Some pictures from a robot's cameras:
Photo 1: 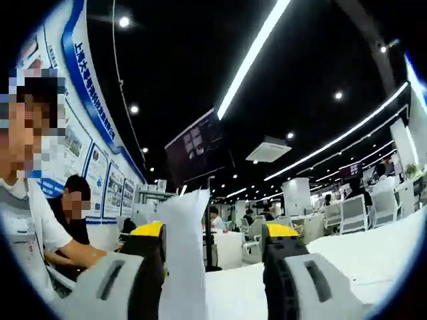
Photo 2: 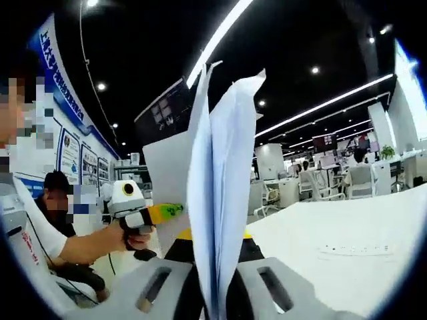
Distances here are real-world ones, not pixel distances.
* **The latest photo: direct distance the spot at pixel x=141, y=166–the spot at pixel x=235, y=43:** 4.38 m
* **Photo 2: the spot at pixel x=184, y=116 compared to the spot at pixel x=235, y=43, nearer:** the spot at pixel x=184, y=116
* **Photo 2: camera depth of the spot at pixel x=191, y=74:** 1.77 m
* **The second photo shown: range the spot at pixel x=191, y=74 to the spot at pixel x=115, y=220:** 2.10 m
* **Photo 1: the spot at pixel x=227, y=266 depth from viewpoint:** 1.68 m
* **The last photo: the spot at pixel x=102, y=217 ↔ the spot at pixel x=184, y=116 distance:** 2.77 m
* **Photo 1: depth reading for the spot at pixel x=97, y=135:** 1.67 m
